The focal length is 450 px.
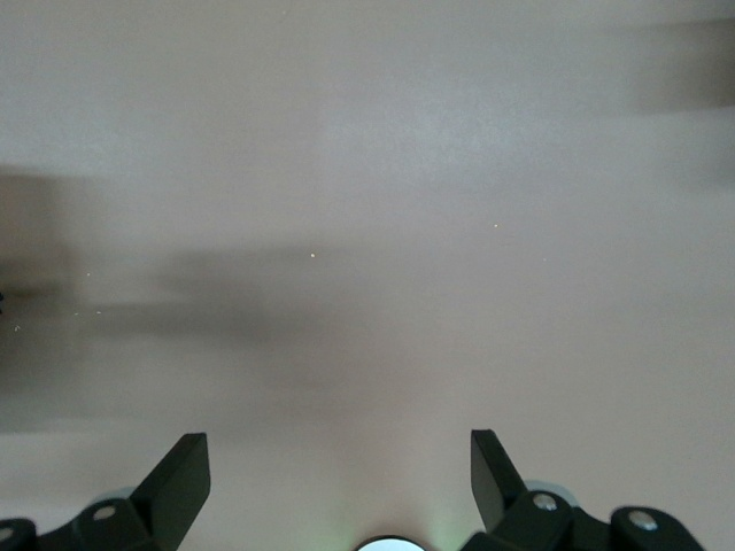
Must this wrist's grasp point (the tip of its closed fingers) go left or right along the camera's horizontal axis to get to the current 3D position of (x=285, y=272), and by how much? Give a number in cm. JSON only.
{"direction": "left", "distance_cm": 10.5}

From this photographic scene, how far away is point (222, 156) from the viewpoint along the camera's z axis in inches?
22.54

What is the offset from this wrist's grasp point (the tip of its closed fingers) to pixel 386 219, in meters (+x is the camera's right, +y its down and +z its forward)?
(0.032, -0.135, 0.422)

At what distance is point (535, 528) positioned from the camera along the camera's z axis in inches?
3.76

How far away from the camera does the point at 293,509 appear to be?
687 millimetres

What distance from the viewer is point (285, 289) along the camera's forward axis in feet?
2.00

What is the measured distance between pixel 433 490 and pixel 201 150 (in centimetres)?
59.0

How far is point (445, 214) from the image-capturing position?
1.912 ft

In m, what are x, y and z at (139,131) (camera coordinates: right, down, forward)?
(-0.297, -0.188, 0.567)

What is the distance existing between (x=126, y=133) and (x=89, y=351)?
31.5 centimetres

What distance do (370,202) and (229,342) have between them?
0.28 m

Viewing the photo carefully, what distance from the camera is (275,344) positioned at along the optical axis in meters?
0.63

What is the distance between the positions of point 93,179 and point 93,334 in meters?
0.22

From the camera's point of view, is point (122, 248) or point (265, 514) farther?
point (265, 514)

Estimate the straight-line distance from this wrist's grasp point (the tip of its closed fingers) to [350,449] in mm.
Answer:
536

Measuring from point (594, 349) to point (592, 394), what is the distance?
69mm

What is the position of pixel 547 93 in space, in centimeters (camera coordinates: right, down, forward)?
(21.9, -22.8, 54.8)

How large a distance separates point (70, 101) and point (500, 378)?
0.68 metres

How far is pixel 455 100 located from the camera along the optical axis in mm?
551

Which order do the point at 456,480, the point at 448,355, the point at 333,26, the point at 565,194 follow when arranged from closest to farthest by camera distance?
the point at 333,26, the point at 565,194, the point at 448,355, the point at 456,480

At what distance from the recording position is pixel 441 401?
642 millimetres

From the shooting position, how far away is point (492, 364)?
0.63m

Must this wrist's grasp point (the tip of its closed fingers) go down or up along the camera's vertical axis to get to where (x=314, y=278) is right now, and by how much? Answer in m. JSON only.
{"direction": "up", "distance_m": 0.058}

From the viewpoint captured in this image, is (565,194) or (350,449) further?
(350,449)

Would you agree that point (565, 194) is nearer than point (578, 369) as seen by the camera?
Yes

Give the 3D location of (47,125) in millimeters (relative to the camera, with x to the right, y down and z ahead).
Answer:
(-416, -196, 567)

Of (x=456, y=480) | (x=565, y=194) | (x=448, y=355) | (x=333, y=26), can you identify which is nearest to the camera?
(x=333, y=26)
